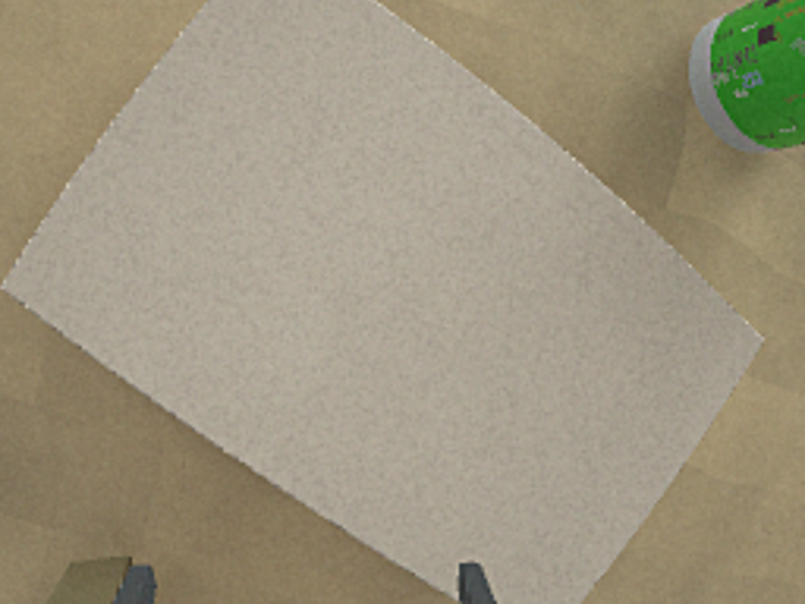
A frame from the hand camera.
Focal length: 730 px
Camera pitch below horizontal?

79°.

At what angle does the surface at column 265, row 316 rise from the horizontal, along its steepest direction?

0°.

